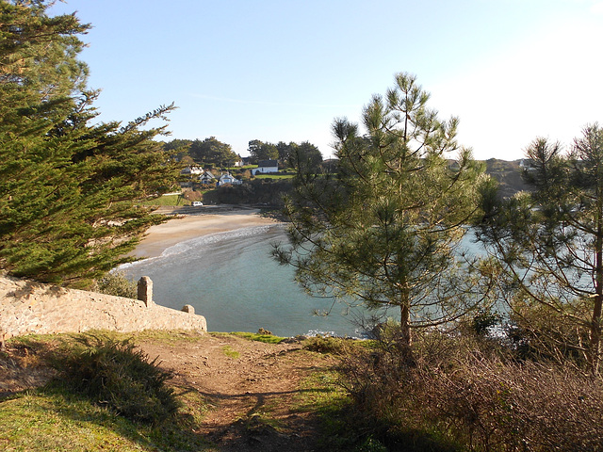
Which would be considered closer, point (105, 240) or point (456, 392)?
point (456, 392)

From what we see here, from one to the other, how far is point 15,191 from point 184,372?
5.41 meters

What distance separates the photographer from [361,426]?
5359 mm

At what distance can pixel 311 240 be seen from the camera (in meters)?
8.14

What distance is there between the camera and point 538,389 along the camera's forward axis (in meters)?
3.89

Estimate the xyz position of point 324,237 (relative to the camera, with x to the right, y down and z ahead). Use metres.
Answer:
(0.51, 0.26, 8.14)

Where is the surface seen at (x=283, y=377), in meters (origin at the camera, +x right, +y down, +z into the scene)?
(-0.46, 3.80, 9.23)

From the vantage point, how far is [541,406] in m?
3.75

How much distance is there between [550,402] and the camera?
3.72 m

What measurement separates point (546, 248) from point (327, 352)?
24.4 feet

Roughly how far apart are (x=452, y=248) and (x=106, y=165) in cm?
1110

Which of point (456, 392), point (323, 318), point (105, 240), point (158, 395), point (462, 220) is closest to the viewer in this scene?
point (456, 392)

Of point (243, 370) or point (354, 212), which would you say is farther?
point (243, 370)

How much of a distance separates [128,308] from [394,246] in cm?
890

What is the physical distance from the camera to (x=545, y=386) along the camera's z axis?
3.91m

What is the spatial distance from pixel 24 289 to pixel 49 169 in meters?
2.89

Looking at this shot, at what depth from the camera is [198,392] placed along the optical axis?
7.43 m

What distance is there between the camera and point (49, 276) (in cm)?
870

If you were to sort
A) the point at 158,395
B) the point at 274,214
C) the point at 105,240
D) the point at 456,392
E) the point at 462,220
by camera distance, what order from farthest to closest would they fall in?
the point at 105,240 > the point at 274,214 > the point at 462,220 > the point at 158,395 > the point at 456,392

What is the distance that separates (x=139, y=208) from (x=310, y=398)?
992 cm

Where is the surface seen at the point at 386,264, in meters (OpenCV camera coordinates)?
(1.50, 0.67, 6.48)

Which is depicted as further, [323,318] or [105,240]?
[323,318]

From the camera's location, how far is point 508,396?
13.2 feet
